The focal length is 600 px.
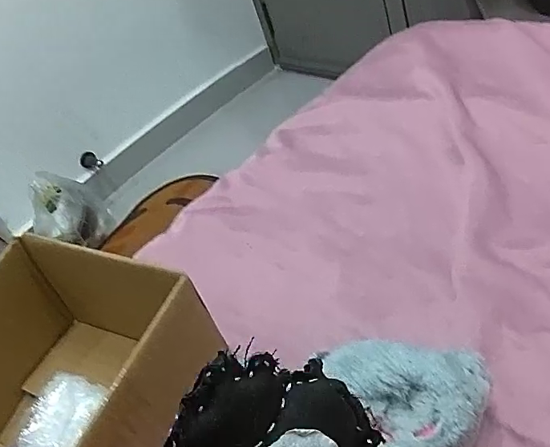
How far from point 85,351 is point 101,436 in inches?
6.23

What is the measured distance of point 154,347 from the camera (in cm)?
29.6

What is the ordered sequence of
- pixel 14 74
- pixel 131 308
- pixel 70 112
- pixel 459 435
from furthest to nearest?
pixel 70 112
pixel 14 74
pixel 131 308
pixel 459 435

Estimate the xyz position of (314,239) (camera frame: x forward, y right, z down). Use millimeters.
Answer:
(445, 29, 12)

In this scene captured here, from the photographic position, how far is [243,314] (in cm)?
40.9

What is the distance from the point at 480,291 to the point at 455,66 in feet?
0.936

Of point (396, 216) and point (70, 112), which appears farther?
point (70, 112)

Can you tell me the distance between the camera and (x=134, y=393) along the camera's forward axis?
0.930 ft

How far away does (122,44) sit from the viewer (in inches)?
55.30

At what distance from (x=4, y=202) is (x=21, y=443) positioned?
1.107 m

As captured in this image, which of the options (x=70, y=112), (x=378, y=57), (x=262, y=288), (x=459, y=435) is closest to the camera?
(x=459, y=435)

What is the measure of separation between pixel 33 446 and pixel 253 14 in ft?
5.038

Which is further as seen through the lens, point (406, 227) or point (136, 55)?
point (136, 55)

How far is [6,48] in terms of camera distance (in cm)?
119.7

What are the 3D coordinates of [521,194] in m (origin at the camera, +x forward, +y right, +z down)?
(0.409, 0.178, -0.026)

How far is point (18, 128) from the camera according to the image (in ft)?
4.192

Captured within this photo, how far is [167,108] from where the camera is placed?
61.35 inches

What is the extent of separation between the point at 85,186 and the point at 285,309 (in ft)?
3.292

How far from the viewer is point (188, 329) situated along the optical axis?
32.0 centimetres

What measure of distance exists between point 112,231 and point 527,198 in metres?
1.092

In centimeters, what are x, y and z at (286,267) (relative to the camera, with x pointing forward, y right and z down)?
(43.2, 0.8, 3.2)

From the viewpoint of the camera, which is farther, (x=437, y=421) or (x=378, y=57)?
(x=378, y=57)

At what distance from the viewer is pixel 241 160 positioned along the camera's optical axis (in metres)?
1.440
